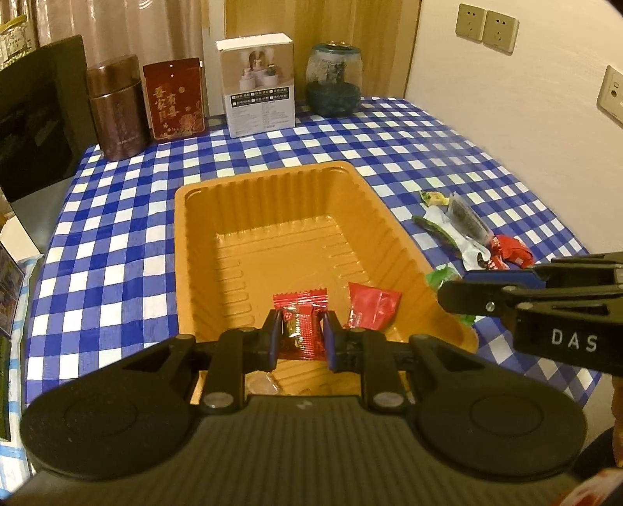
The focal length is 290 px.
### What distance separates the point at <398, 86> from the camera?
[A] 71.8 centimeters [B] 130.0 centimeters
A

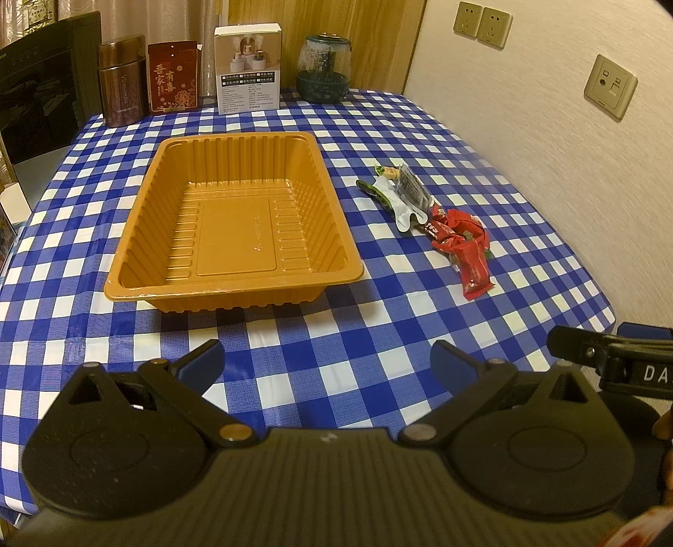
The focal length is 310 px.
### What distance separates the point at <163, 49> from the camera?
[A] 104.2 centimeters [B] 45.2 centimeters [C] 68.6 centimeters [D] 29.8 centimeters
B

